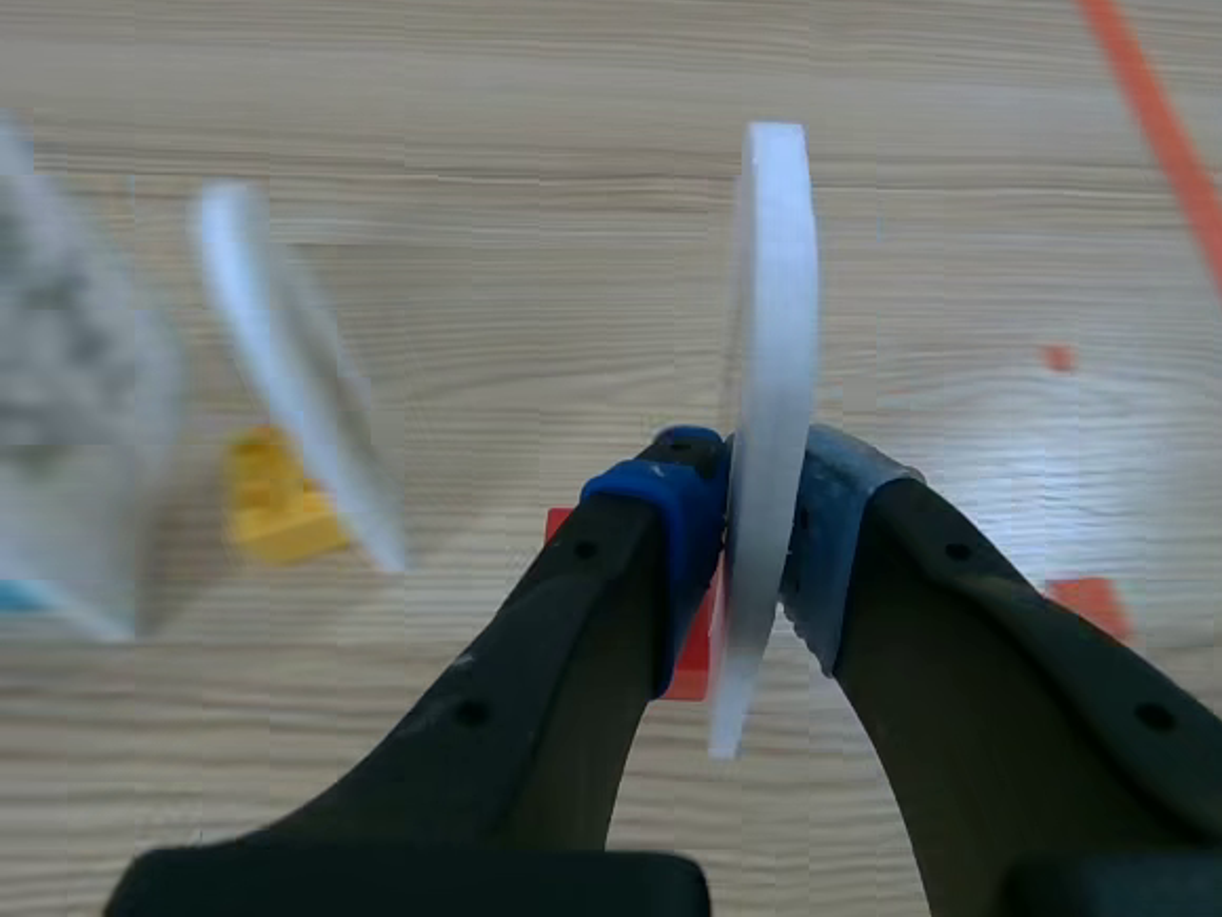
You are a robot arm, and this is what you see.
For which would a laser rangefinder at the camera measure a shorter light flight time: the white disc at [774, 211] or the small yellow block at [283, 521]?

the white disc

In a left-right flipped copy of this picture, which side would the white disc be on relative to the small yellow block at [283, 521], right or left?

left

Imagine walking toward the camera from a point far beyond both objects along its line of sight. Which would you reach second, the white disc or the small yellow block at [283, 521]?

the white disc

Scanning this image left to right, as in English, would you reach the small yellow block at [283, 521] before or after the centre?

before

